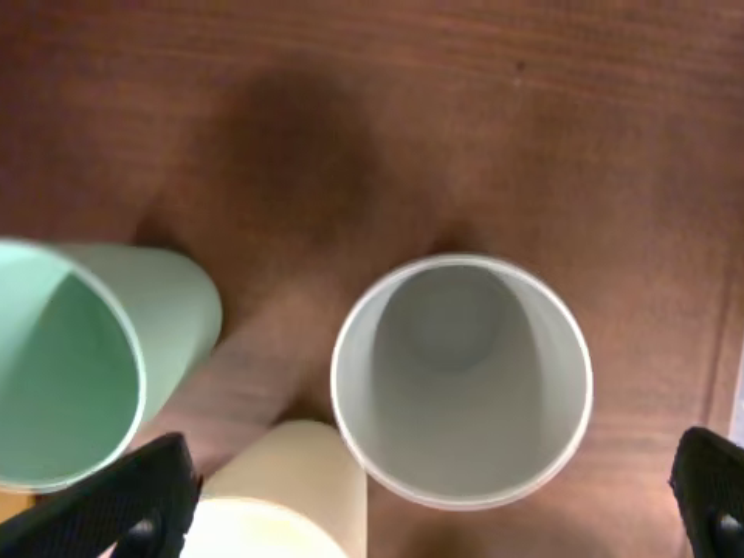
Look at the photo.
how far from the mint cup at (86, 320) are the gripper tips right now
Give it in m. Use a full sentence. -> The gap from the gripper tips to the mint cup at (86, 320) is around 0.195 m.
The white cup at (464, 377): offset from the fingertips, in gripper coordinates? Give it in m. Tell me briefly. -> Shift 0.012 m right, 0.071 m down and 0.119 m forward.
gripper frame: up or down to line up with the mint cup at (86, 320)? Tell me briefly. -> It's down.
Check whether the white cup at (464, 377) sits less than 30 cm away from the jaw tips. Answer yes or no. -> yes
